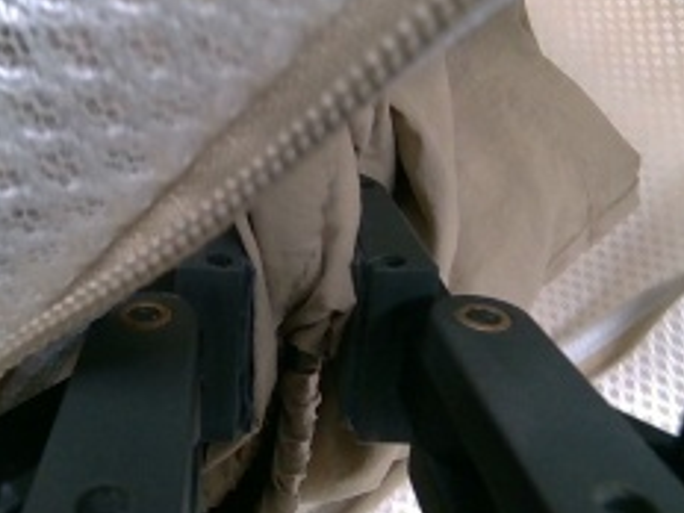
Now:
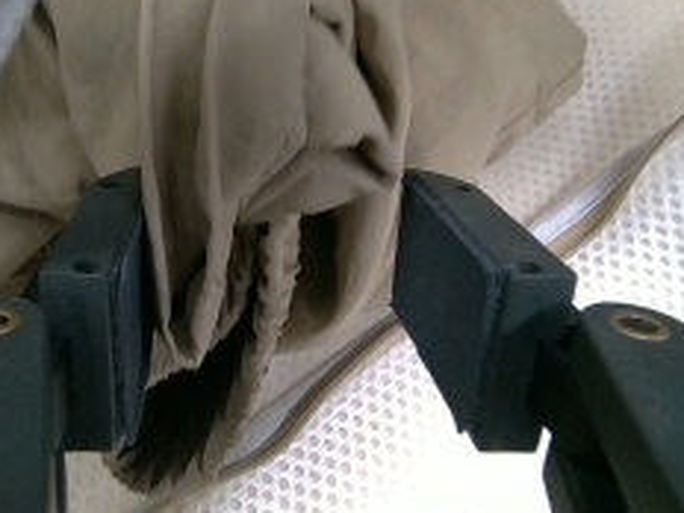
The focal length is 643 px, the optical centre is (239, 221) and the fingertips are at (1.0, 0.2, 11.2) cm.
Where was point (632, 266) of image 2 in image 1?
[648, 404]
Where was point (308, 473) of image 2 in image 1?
out of view
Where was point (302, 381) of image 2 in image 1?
out of view
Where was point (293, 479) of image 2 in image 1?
out of view
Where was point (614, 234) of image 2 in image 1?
[631, 368]
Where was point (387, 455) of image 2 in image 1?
out of view
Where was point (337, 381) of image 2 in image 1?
out of view
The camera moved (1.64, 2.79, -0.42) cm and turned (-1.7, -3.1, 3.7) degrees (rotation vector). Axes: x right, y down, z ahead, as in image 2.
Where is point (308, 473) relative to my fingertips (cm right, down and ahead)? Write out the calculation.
Match in image 1: out of view, so can't triangulate
Estimated depth: about 16.0 cm
Right of the camera = (x - centre x) * depth / focal length = (308 - 239) * 16.0 / 643 = 1.7 cm
Down from the camera = (y - centre y) * depth / focal length = (473 - 221) * 16.0 / 643 = 6.3 cm
Offset = (right, down, depth) - fingertips = (1.7, 6.3, 16.0) - (1.0, 0.2, 11.2) = (0.7, 6.1, 4.8) cm
Would closing now pinch that exact spot? no
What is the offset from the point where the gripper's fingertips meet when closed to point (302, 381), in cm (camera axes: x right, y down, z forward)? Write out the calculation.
Match in image 1: out of view, so can't triangulate
Estimated depth: about 16.8 cm
Right of the camera = (x - centre x) * depth / focal length = (302 - 239) * 16.8 / 643 = 1.6 cm
Down from the camera = (y - centre y) * depth / focal length = (381 - 221) * 16.8 / 643 = 4.2 cm
Offset = (right, down, depth) - fingertips = (1.6, 4.2, 16.8) - (1.0, 0.2, 11.2) = (0.6, 4.0, 5.6) cm
Would closing now pinch that exact spot? no
